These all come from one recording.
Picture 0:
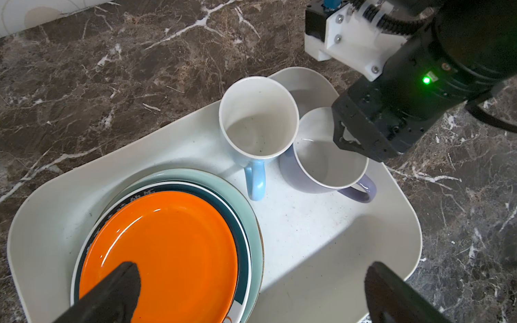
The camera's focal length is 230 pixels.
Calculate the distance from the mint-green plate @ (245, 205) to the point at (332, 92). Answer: 173 mm
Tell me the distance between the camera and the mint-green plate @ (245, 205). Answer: 289 mm
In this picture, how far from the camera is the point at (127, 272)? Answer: 88 mm
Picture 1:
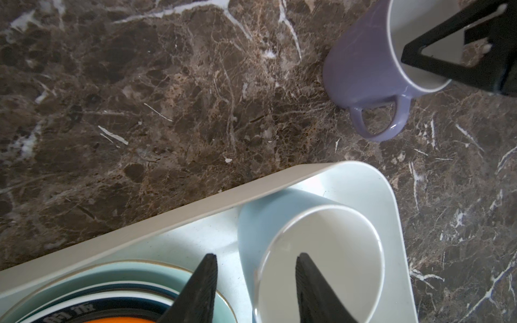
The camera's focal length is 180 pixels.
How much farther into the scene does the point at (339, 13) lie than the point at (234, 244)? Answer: 31 mm
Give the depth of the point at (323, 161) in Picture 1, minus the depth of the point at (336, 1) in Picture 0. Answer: 45 mm
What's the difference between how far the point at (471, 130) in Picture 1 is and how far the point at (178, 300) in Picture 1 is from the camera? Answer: 231 mm
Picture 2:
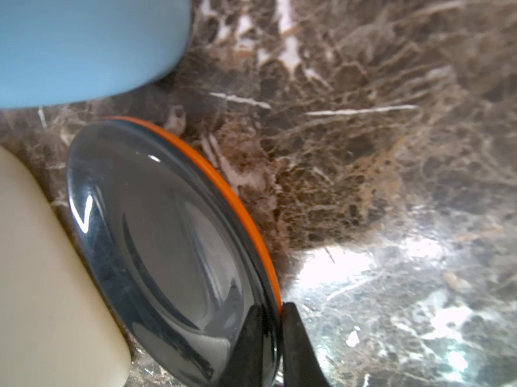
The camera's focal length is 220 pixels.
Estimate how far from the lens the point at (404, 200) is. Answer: 86 mm
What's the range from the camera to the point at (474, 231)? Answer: 80 mm
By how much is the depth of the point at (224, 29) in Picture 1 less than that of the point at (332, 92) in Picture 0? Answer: 105 mm
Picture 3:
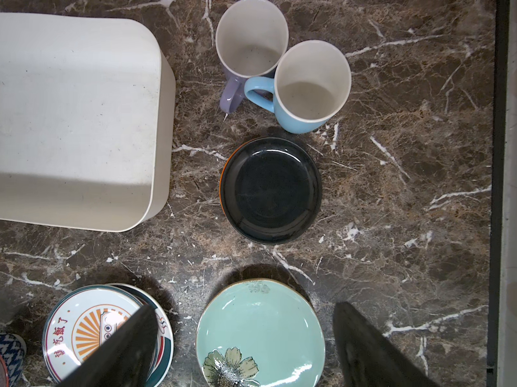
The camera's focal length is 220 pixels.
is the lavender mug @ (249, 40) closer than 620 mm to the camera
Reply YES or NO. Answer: YES
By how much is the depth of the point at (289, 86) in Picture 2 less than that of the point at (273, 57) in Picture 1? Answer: 111 mm
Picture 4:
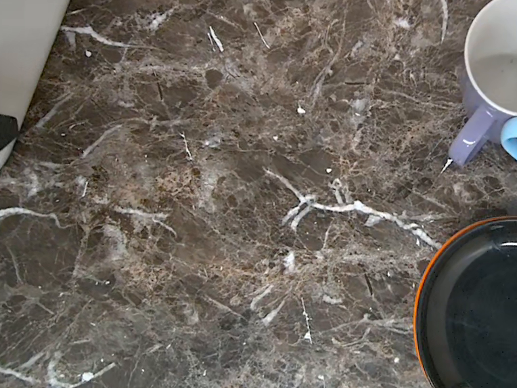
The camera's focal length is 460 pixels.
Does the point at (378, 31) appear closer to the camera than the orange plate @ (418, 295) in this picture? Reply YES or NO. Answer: NO
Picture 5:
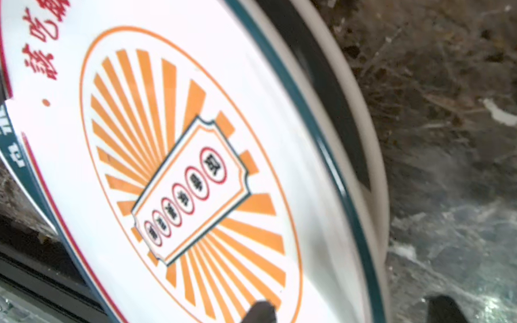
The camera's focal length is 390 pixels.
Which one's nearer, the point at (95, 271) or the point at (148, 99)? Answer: the point at (148, 99)
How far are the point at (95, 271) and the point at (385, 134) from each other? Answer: 160 mm
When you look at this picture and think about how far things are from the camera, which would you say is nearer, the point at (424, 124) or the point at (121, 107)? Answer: the point at (424, 124)
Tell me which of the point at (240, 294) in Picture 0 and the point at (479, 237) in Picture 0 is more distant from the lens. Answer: the point at (479, 237) in Picture 0
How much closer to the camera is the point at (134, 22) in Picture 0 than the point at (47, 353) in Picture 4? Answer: 104 mm
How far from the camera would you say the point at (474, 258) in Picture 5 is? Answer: 116 mm
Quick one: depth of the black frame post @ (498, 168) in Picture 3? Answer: 347 mm
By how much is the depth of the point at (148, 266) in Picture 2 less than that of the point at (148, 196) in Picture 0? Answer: 105 mm
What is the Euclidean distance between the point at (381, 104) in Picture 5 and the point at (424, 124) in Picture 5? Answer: 14 mm
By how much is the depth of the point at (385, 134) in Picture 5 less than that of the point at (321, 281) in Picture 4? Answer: 263 mm
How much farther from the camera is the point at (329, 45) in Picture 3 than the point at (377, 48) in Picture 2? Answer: 163 mm
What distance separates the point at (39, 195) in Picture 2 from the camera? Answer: 182 mm
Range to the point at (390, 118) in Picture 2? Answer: 79 mm
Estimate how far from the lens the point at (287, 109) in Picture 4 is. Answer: 411 mm
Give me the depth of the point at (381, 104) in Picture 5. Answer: 108 mm
